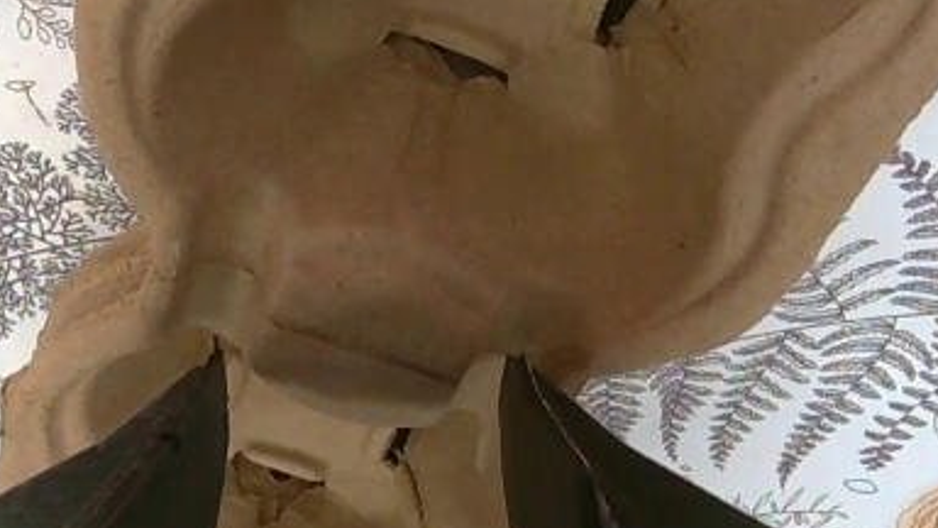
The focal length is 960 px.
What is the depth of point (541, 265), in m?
0.143
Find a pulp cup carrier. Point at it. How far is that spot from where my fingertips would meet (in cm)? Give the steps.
Where the fingertips would meet: pixel (363, 386), depth ≈ 14.9 cm
Pulp cup carrier: pixel (567, 33), depth ≈ 15.9 cm
Forward = object depth - fingertip depth = 15.9 - 14.9 = 1.0 cm
Right of the fingertips ≈ 3.4 cm
Down from the fingertips ≈ -5.7 cm
Total distance = √(forward² + right² + down²) = √(1.0² + 3.4² + (-5.7)²) = 6.7 cm
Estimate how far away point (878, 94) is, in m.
0.118
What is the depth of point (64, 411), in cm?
15.9
